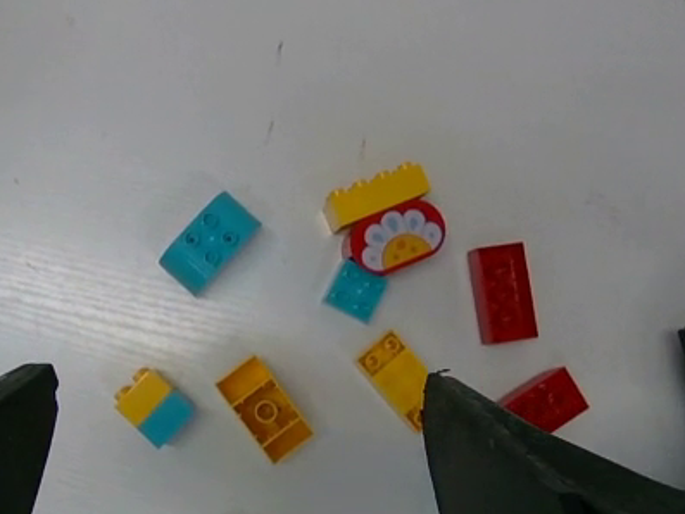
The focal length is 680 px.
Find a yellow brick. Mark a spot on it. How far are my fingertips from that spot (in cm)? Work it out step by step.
Where the fingertips would meet: pixel (234, 385), depth ≈ 14.9 cm
Yellow brick: pixel (394, 187), depth ≈ 43.0 cm
Forward = object depth - fingertip depth = 43.0 - 14.9 = 28.1 cm
Right of the fingertips ≈ 9.0 cm
Down from the fingertips ≈ -9.4 cm
Distance = sqrt(forward^2 + right^2 + down^2) = sqrt(28.1^2 + 9.0^2 + (-9.4)^2) = 31.0 cm
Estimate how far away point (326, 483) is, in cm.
44.7
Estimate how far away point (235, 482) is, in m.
0.443
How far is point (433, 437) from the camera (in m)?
0.139
